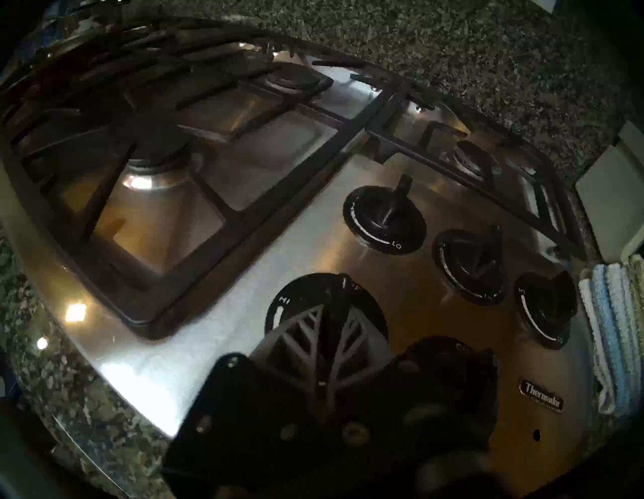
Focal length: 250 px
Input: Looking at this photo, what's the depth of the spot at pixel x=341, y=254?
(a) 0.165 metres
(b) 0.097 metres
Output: a
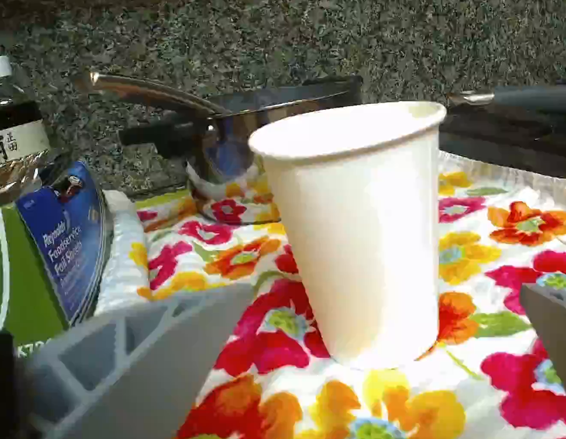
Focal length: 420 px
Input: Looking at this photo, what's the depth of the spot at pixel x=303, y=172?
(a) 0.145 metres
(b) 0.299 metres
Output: a
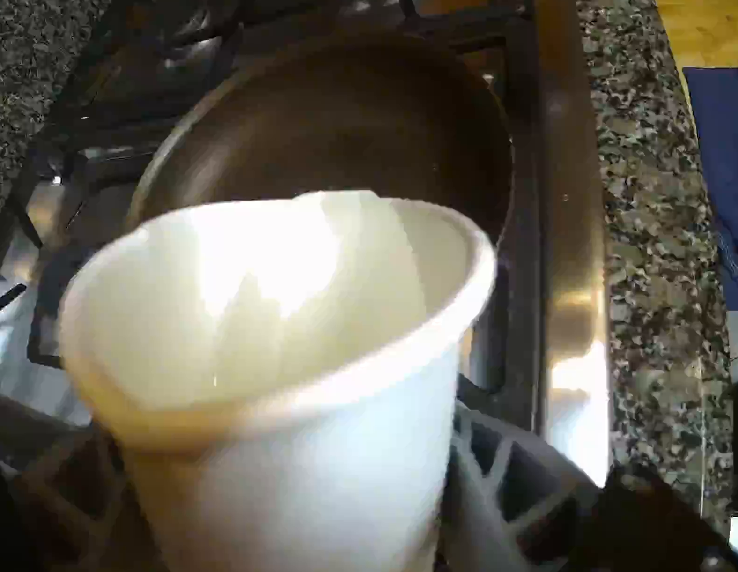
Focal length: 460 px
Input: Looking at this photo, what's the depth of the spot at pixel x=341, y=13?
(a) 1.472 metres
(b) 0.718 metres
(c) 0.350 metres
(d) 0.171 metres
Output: c
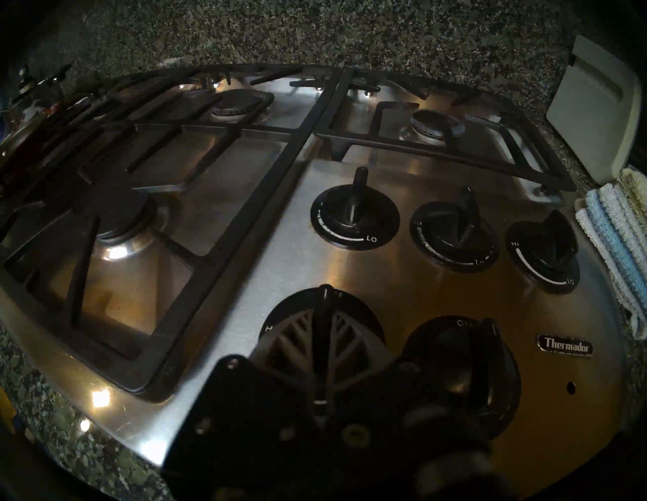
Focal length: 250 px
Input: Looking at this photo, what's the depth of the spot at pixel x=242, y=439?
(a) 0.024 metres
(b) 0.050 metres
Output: b
